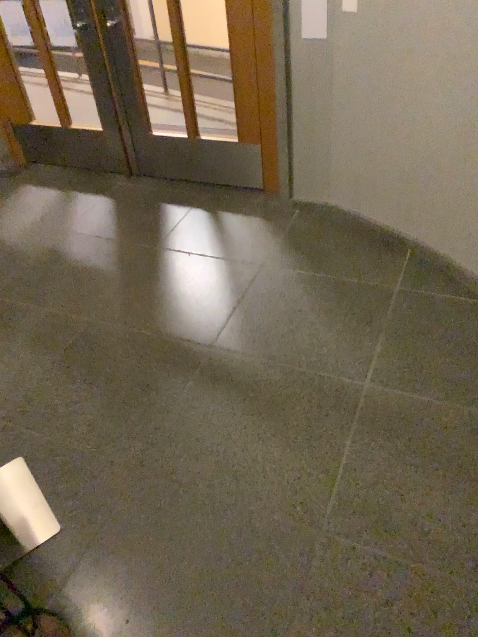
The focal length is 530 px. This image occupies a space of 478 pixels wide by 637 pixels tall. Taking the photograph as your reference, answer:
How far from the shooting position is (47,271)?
10.0 ft

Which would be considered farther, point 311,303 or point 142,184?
point 142,184

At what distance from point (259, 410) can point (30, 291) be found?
5.09 ft

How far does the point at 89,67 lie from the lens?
11.4 ft

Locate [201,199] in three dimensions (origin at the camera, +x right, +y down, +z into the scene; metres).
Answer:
(-0.24, -0.76, 3.54)

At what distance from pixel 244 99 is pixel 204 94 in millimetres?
1928

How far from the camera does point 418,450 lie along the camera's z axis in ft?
6.32

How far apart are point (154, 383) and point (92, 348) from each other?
0.41m

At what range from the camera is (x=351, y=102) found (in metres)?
2.73

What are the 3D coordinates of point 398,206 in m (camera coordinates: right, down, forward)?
(0.86, -0.56, 2.83)

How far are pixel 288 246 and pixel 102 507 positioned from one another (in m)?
1.75

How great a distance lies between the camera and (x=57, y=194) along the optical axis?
3.80 m

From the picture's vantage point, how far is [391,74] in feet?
8.14

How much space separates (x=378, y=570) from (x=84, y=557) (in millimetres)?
949

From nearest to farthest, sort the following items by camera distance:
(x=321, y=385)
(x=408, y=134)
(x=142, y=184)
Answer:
(x=321, y=385), (x=408, y=134), (x=142, y=184)

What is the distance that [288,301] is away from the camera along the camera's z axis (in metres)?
2.65

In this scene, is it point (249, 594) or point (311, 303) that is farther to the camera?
point (311, 303)

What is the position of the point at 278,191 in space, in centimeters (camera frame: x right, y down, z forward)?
(26, -76, 332)

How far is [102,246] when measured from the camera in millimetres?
3207

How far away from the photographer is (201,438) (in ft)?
6.79

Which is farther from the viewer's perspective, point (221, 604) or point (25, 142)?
point (25, 142)

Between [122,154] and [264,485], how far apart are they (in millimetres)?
2774

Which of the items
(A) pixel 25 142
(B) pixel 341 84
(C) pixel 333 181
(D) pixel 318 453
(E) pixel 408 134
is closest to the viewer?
(D) pixel 318 453
